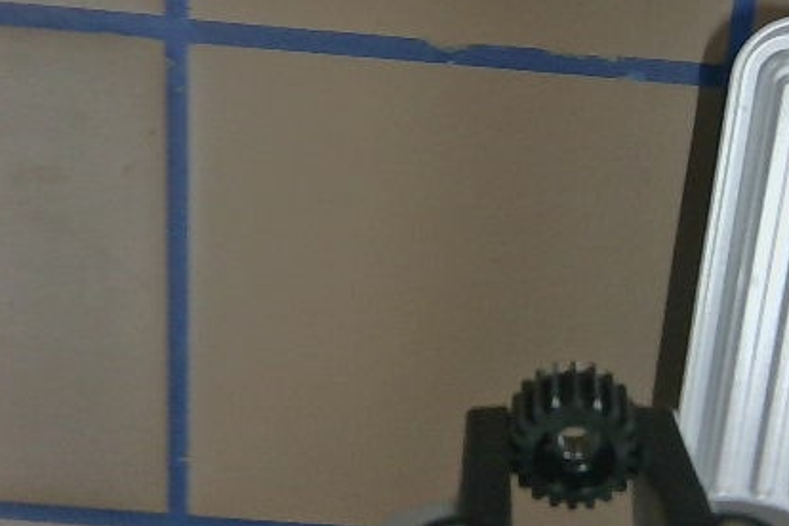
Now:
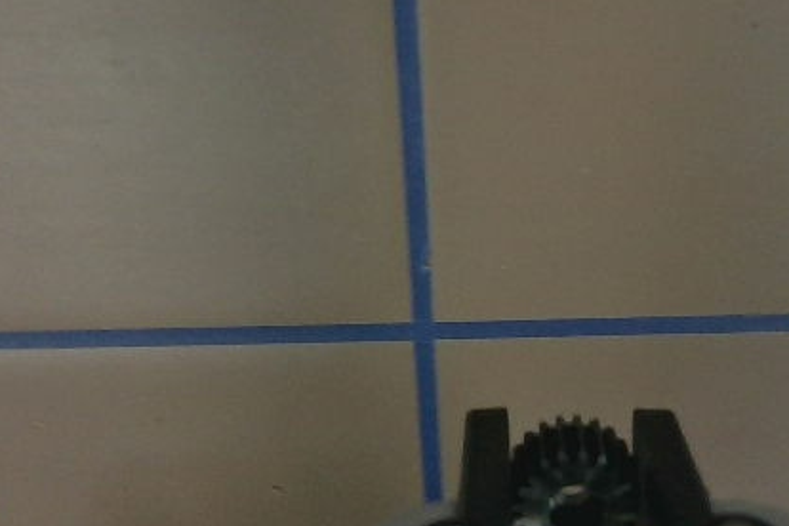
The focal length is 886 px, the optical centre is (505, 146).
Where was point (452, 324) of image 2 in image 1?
[208, 519]
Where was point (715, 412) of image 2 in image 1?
out of view
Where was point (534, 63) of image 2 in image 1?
[293, 276]
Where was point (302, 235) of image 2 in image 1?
[66, 416]
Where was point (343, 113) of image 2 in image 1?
[114, 305]
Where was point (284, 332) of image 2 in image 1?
[42, 511]
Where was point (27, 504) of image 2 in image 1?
out of view
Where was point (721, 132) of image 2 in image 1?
[465, 354]
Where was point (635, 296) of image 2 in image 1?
[385, 505]
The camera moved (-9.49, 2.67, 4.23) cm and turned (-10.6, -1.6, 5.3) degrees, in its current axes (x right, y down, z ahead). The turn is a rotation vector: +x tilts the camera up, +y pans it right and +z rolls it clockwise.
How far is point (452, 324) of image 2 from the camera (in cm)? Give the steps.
Match in image 1: (208, 519)
Lens distortion: small
Without the rotation = (208, 519) rotated by (10.6, 1.6, -5.3) degrees = (278, 359)
Parallax in x = 278 - 452 = -174 px
Pixels from centre = 278 - 505 = -227 px
Depth = (focal length · move right - pixels from centre · move ahead) / parallax = (886 · (-9.49) - (-227) · 4.23) / (-174) = (-8408.14 - (-960.21)) / (-174) = -7447.93 / (-174) = 42.8 cm
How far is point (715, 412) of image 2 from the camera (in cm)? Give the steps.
Match in image 1: out of view, so can't triangulate
Estimated depth ≈ 44.7 cm
